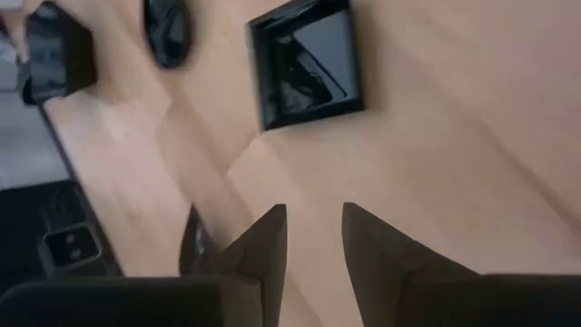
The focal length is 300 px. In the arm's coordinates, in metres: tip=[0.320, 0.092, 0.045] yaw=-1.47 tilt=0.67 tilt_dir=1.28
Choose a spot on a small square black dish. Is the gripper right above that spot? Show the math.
Small square black dish: at (303, 34)
Going straight down, the gripper lands at: (366, 193)
Gap right in the image ≈ -0.031 m
Gap up in the image ≈ 0.079 m
Image right, in the arm's axes = (cos(yaw), sin(yaw)) = (cos(-1.47), sin(-1.47)) = (0.101, -0.995)
Image up, in the arm's axes = (-sin(yaw), cos(yaw)) = (0.995, 0.101)
Move = gap right · image right + gap up · image up = -0.031 · (0.101, -0.995) + 0.079 · (0.995, 0.101) = (0.075, 0.039) m
Goal = tip + move = (0.320, 0.092) + (0.075, 0.039) = (0.395, 0.131) m
Distance to move = √(0.075² + 0.039²) = 0.085 m
Lined up (within 0.02 m)? 0.085 ≥ 0.02, so no
